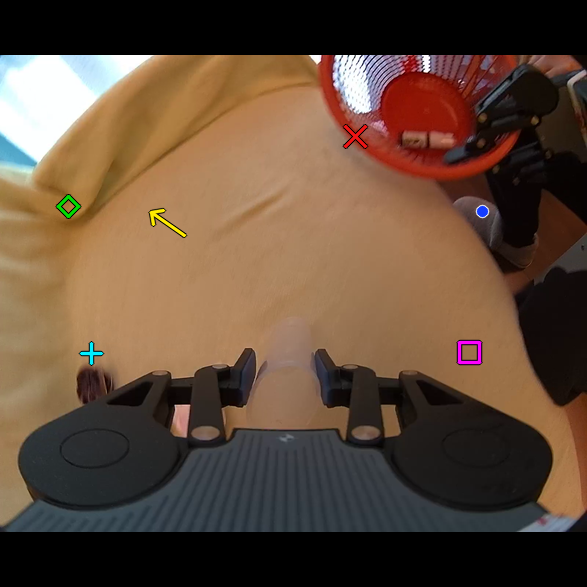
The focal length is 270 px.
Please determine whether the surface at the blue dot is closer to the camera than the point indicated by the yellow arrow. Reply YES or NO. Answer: NO
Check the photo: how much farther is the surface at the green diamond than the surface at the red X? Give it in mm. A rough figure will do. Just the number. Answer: 159
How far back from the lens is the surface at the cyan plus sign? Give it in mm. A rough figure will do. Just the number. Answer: 316
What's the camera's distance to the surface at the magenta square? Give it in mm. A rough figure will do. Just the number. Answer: 190
